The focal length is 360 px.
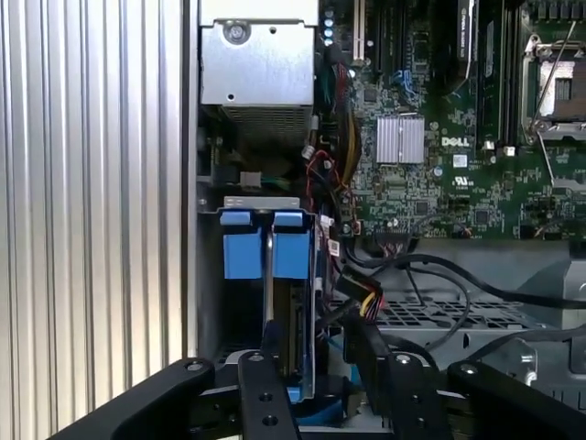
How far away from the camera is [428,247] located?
0.359 metres

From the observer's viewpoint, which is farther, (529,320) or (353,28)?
(353,28)

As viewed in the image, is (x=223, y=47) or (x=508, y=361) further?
(x=508, y=361)

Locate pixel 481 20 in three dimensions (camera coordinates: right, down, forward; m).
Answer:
(0.173, -0.187, 0.328)

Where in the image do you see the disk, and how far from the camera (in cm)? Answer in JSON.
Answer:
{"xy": [291, 316], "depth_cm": 22.1}

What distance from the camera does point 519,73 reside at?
0.336m

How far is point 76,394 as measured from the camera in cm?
36.9

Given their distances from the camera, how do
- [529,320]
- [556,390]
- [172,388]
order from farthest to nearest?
1. [529,320]
2. [556,390]
3. [172,388]

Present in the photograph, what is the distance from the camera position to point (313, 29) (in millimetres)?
199

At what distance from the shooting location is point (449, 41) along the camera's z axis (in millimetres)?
290

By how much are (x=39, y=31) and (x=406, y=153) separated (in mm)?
383

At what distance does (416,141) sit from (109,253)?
321mm

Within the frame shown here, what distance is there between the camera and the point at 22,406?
370 mm

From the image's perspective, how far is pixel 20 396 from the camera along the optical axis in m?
0.370

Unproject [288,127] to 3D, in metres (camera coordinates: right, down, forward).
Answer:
(-0.002, -0.068, 0.254)

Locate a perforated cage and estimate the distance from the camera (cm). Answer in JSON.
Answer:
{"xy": [430, 316], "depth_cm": 30.5}

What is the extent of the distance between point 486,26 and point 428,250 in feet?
0.699

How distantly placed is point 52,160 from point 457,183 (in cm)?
40.1

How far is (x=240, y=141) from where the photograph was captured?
0.263 m
